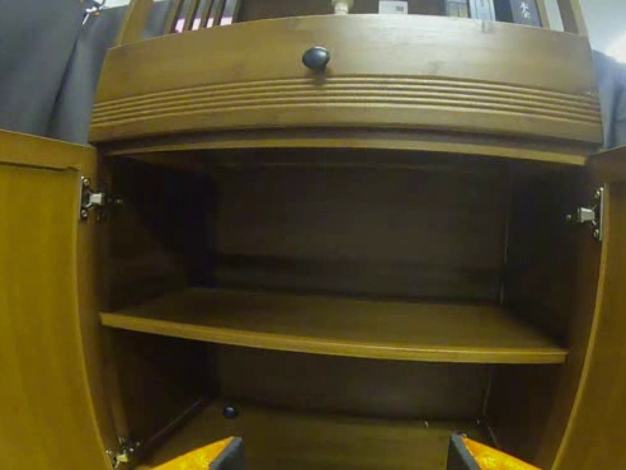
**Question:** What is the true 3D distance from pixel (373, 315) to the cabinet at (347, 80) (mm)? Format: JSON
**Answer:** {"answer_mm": 335}

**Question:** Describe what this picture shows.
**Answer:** A brown wooden cabinet stands with both doors open, showing a nearly empty interior with one shelf, while two orange-tipped gripper fingers show at the bottom edge.

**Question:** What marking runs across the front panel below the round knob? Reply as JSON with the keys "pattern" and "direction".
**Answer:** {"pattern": "parallel grooves", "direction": "horizontal"}

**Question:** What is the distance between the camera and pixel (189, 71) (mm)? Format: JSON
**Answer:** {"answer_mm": 396}

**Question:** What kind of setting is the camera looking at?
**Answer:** It is looking indoors at a piece of wooden furniture with its lower doors open.

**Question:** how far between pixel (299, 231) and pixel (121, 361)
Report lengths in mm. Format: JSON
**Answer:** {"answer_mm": 414}

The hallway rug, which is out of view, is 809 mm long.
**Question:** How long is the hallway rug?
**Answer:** 809 mm

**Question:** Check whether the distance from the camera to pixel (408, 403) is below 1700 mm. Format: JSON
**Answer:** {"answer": true}

